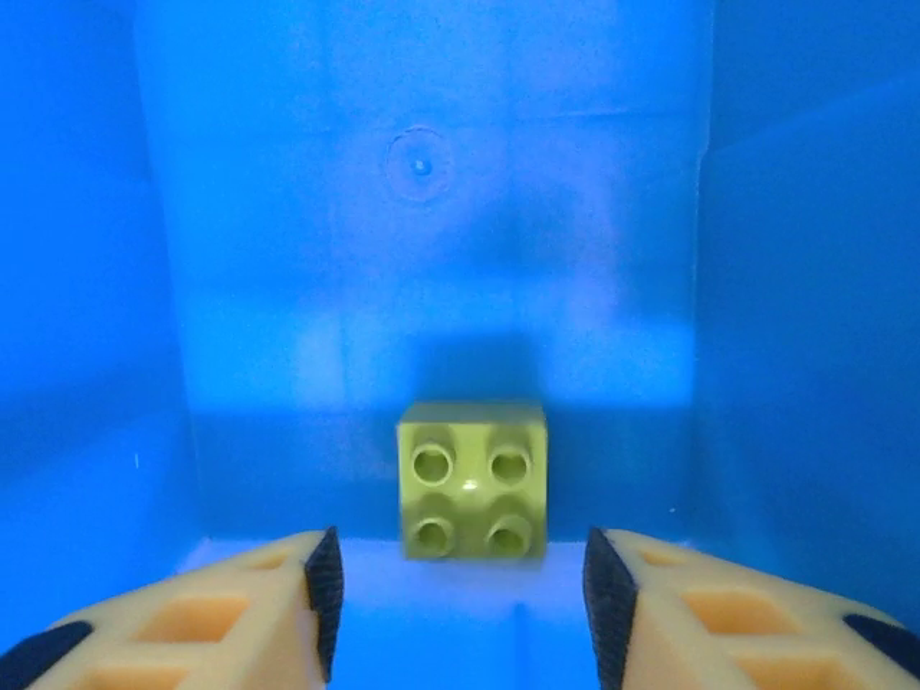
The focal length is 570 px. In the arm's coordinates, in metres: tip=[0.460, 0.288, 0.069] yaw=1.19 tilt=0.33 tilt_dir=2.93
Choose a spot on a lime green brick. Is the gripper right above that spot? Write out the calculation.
Lime green brick: pixel (473, 479)
Where the gripper would land: (468, 496)
Error right in the picture: about 0.002 m
Error up in the picture: about 0.004 m
Picture right, in the arm's axes = (cos(yaw), sin(yaw)) = (cos(1.19), sin(1.19)) = (0.372, 0.928)
Picture up, in the arm's axes = (-sin(yaw), cos(yaw)) = (-0.928, 0.372)
Move = error right * picture right + error up * picture up = 0.002 * (0.372, 0.928) + 0.004 * (-0.928, 0.372) = (-0.003, 0.003) m
Goal = tip + move = (0.460, 0.288) + (-0.003, 0.003) = (0.457, 0.291) m
Distance to move = sqrt((-0.003)^2 + 0.003^2) = 0.004 m
Lined up (within 0.02 m)? 0.004 < 0.02, so yes
